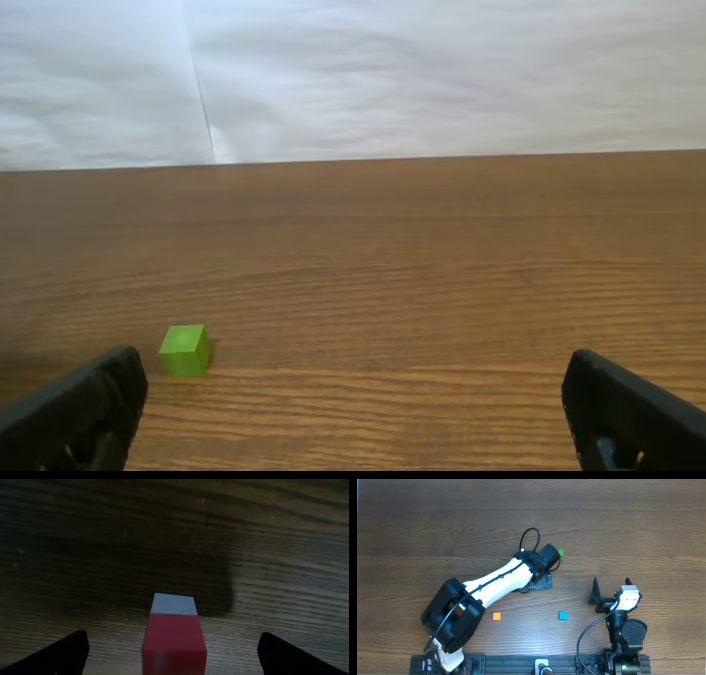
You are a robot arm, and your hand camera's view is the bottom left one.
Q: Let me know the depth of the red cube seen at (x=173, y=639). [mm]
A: Looks like 72 millimetres.
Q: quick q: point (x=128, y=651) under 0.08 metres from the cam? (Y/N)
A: N
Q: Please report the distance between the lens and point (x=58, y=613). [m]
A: It's roughly 0.122 metres from the lens.
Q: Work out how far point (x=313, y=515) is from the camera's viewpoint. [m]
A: 0.103 metres, roughly.
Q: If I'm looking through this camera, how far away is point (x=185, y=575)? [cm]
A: Its depth is about 11.4 centimetres.
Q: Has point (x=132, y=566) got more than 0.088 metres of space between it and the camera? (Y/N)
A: Y
